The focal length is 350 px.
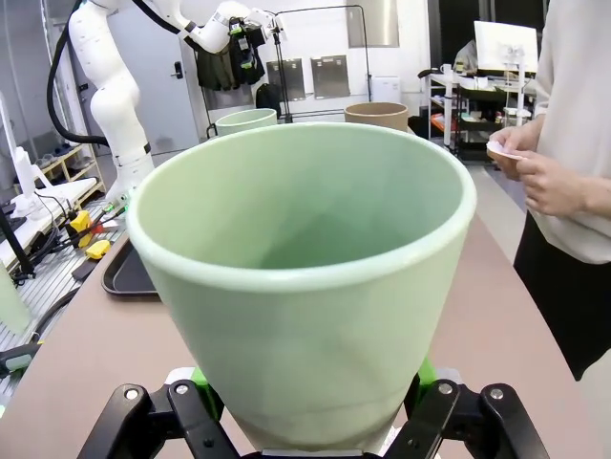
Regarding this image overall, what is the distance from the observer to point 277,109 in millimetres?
3829

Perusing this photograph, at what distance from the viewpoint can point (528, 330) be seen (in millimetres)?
284

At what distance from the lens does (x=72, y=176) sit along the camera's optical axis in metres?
2.77

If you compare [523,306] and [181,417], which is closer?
[181,417]

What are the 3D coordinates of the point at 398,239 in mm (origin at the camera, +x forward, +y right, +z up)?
(112, 31, -1)

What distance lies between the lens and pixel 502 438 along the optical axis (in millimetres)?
71

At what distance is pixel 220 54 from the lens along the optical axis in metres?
3.33

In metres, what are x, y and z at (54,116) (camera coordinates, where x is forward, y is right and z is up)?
(0.739, -0.708, 0.342)

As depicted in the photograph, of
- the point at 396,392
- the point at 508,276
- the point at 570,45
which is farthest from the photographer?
the point at 570,45

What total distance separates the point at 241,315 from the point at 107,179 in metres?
4.35

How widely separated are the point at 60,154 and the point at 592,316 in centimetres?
364.4

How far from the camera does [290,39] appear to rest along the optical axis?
3.52 meters

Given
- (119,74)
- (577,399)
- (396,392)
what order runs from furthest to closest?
(119,74) → (577,399) → (396,392)

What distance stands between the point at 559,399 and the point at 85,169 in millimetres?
3621

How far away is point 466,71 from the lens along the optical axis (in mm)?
3004

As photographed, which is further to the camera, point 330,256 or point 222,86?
point 222,86

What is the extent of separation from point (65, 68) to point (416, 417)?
431.8 centimetres

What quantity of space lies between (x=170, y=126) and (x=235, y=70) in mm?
1089

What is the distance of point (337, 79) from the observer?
3788mm

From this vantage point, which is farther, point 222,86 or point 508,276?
point 222,86

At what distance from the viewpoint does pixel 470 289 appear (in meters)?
0.35

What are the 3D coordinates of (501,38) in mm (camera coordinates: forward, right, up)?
(2132, 1581, 1611)

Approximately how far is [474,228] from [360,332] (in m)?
0.45
